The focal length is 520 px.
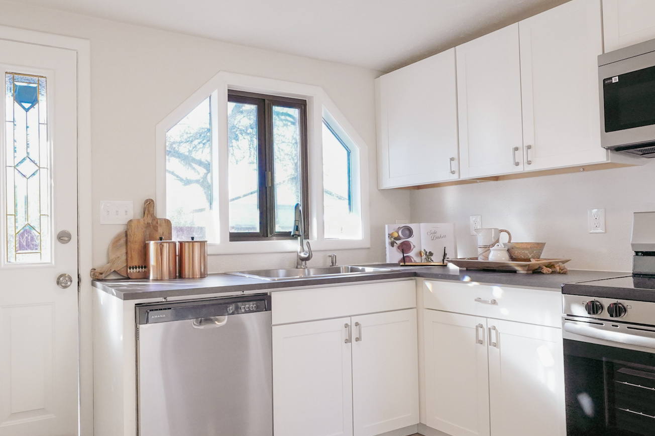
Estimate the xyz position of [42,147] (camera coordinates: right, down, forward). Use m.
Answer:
(-1.39, -0.34, 2.40)

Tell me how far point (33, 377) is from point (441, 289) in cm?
203

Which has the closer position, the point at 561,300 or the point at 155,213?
the point at 561,300

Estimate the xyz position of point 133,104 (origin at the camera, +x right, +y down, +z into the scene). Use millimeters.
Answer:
(-1039, -608, 2679)

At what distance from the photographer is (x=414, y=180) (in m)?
3.37

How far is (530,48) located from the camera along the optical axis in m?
2.70

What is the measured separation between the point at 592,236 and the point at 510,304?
2.43ft

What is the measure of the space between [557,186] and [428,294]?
92 cm

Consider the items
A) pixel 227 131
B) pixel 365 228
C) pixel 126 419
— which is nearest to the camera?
pixel 126 419

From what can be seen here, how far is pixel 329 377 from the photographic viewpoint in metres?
2.51

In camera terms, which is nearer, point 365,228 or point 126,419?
point 126,419

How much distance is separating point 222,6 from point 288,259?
1.51 metres

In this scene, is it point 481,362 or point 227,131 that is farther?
point 227,131

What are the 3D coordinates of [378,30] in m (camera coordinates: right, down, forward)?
(0.28, -1.07, 3.03)

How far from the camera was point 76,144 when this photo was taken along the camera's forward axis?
2475mm

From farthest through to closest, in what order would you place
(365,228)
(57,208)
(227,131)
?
(365,228), (227,131), (57,208)

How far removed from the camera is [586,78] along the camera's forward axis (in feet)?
8.16

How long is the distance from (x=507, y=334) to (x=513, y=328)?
0.04 meters

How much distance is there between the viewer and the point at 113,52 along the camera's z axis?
103 inches

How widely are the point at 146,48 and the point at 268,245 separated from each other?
1.32 metres

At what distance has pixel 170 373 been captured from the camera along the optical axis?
2.00 m

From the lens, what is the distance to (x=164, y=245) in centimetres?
248

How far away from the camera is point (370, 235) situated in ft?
11.8
